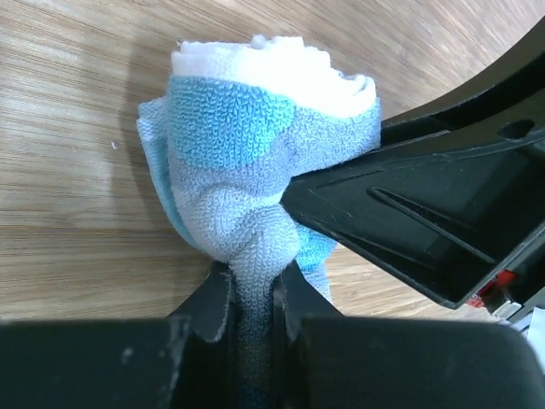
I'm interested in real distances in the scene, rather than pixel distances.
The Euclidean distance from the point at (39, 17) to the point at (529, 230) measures 157 mm.
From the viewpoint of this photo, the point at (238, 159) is 105 mm away.
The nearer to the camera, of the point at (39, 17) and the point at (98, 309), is the point at (39, 17).
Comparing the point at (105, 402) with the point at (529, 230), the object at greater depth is the point at (529, 230).
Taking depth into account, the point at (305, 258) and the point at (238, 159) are 53 mm apart.
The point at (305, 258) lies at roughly 140 mm from the camera.
